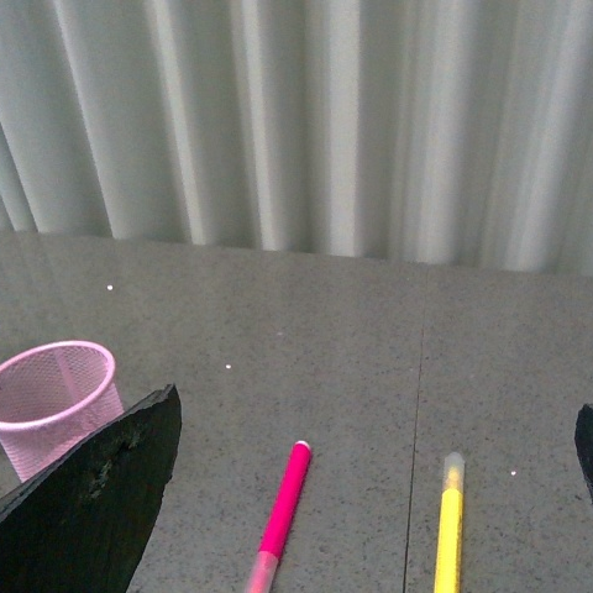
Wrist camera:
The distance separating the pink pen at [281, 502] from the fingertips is 11.2 in.
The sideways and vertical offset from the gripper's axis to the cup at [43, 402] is 9.3 in left and 7.3 in down.
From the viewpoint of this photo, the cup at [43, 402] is 14.8 in away.
